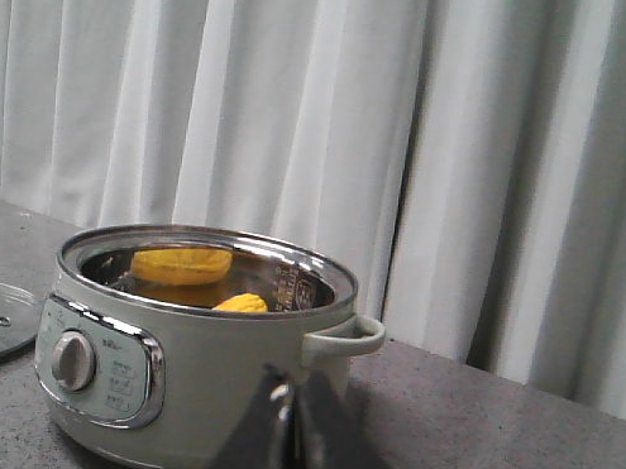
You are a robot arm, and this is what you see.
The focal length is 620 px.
Operator: In this image, is point (555, 28) over 30 cm away from the camera? Reply YES or NO.
Robot: YES.
Operator: What's the camera depth reading for point (270, 240)? Answer in a sentence.
Robot: Point (270, 240) has a depth from the camera of 60.5 cm.
Operator: Calculate the distance from point (270, 240) to point (210, 353). Answer in a sentence.
Robot: From point (270, 240) to point (210, 353) it is 22.1 cm.
Operator: When you look at this photo, can you tell me which of the two, point (210, 353) or point (529, 205), is positioned farther away from the camera that took it? Answer in a sentence.
Robot: Given point (210, 353) and point (529, 205), the farther one from the lens is point (529, 205).
Operator: Let me know the depth of point (276, 121). Answer in a sentence.
Robot: The estimated depth of point (276, 121) from the camera is 87.8 cm.
